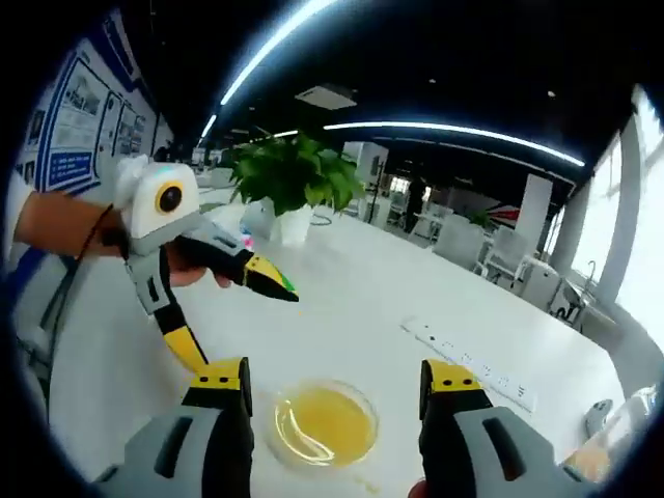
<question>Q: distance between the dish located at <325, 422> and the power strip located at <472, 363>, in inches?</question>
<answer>approx. 10.2 in</answer>
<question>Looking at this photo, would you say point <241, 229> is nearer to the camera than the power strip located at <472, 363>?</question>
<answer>no</answer>
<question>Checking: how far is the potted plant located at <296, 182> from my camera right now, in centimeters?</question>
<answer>approx. 49.1 cm</answer>
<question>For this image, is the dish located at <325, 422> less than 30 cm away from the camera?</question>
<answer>yes</answer>
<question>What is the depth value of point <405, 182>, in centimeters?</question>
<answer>approx. 470.7 cm</answer>
